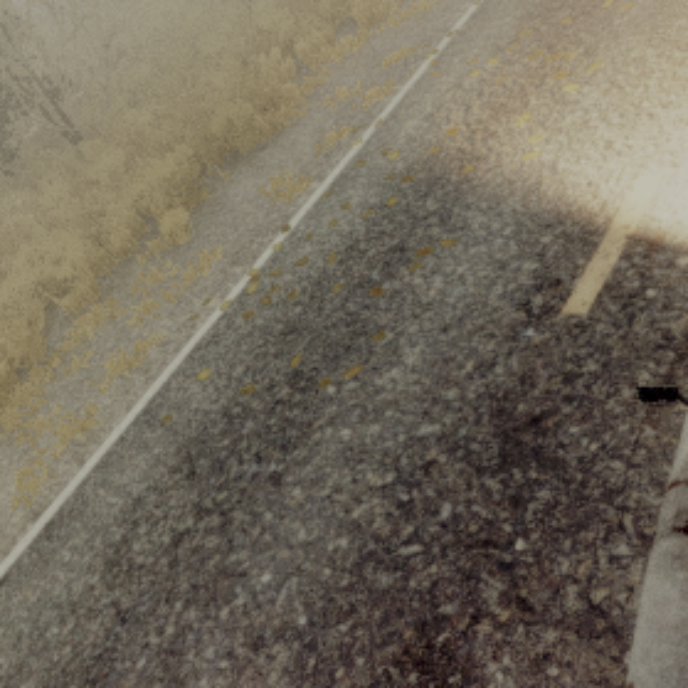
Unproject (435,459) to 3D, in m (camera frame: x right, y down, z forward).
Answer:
(0.54, 0.74, 4.86)

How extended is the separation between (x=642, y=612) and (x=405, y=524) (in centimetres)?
242

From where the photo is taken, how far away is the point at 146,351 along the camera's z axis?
804cm

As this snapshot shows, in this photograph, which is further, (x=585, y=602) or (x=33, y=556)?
(x=33, y=556)

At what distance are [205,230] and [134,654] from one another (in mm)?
6162

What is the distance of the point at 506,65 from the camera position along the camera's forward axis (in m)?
8.93

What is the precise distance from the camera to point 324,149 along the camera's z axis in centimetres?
993

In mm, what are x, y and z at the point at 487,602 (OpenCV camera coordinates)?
(710, 1327, 3948)

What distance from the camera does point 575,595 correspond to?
12.5 ft

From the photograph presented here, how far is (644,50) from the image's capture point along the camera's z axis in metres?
7.73

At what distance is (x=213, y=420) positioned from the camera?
20.6 feet

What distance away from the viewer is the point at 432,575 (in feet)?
13.8

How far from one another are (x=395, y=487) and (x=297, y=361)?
1.83 m

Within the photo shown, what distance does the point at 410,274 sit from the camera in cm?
660

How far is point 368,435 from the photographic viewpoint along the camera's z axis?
529 cm

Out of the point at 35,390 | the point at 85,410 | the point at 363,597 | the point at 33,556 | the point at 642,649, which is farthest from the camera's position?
the point at 35,390

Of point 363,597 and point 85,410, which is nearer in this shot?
point 363,597

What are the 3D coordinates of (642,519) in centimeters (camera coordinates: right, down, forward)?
(146, 89, 400)

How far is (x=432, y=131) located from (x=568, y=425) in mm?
4693

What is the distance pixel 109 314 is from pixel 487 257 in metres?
4.86

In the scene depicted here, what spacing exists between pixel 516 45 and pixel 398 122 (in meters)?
1.44

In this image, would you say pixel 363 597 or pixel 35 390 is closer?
pixel 363 597

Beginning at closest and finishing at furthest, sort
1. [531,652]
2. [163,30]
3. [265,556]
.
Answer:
[531,652] < [265,556] < [163,30]
